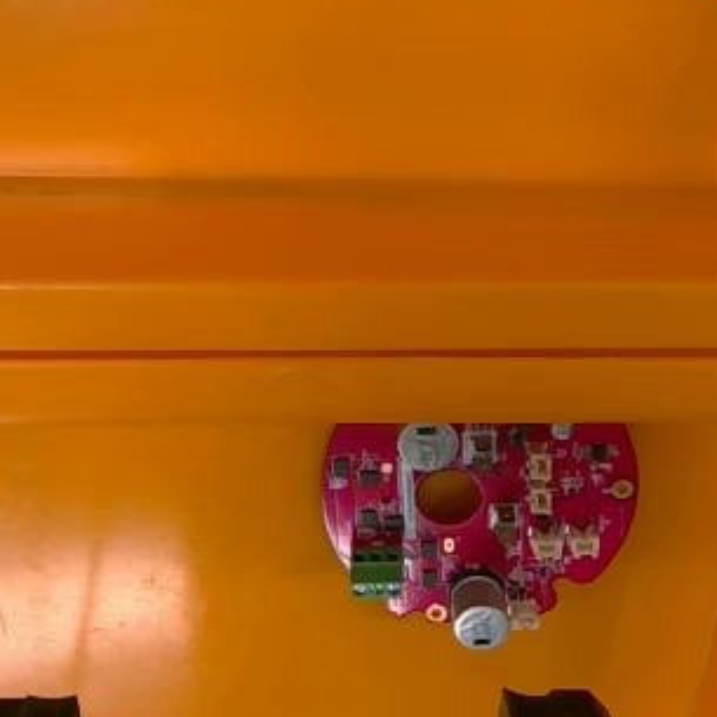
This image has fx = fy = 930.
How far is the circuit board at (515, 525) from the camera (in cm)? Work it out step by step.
Physical size ≈ 8.9 cm
Endpoints: (327, 525), (631, 525)
Size in the image = 631 - 327 = 304 px
Distance = focal length * physical size / size in the image = 930 * 8.9 / 304 = 27.2 cm
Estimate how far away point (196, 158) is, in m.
0.239
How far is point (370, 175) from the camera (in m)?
0.243
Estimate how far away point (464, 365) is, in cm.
19.3
